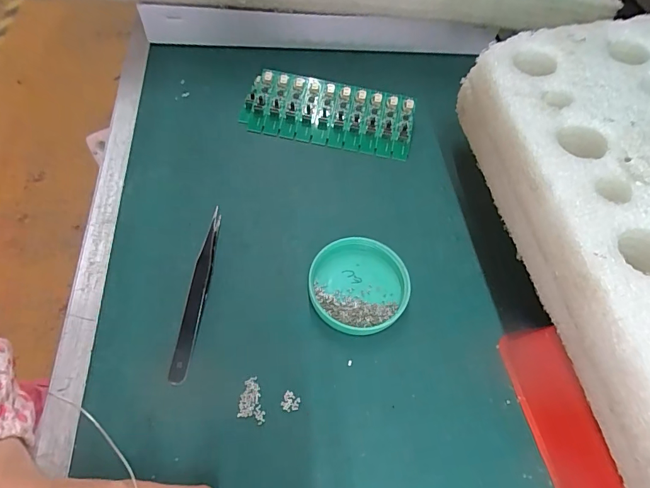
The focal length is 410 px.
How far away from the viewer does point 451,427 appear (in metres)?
0.237

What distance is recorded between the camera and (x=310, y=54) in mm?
416

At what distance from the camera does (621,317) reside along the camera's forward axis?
0.560 feet

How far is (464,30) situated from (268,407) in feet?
1.223

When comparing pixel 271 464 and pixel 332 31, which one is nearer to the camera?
pixel 271 464

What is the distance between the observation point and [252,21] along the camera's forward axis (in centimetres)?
36.8

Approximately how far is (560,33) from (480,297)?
7.09 inches

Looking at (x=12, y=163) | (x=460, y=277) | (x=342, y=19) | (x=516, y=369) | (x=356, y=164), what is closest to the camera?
(x=516, y=369)

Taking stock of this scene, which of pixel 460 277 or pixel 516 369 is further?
pixel 460 277

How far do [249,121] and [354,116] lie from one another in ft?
0.297

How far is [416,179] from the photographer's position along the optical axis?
1.092 ft

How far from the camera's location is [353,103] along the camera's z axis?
1.147ft

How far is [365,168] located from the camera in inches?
13.28

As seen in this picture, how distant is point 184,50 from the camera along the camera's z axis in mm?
397

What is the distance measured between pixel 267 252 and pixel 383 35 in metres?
0.252

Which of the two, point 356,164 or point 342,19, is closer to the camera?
point 356,164

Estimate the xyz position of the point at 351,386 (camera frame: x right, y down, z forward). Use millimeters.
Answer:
(16, 85, 244)

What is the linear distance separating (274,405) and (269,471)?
0.033 metres

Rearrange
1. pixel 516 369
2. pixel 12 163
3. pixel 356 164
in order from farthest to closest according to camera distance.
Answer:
1. pixel 12 163
2. pixel 356 164
3. pixel 516 369

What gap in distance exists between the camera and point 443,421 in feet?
0.781

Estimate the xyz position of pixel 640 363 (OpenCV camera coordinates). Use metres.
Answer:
(0.127, 0.048, 0.163)

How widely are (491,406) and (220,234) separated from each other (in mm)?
209

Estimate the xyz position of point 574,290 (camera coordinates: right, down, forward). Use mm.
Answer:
(120, 23, 196)
